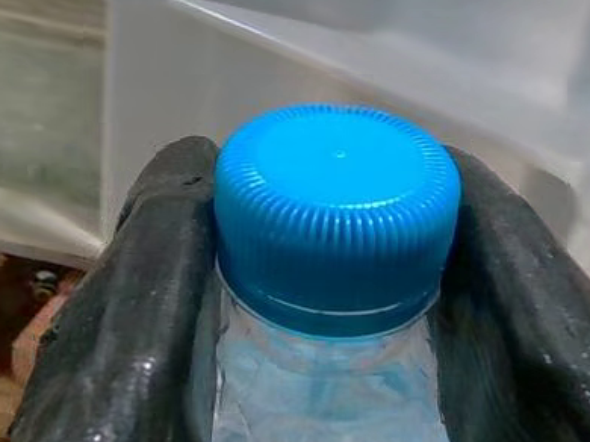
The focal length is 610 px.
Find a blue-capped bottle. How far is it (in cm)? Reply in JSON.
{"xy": [339, 196], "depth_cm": 6.6}
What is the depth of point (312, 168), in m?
0.071
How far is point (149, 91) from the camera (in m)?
0.452
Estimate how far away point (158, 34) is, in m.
0.426
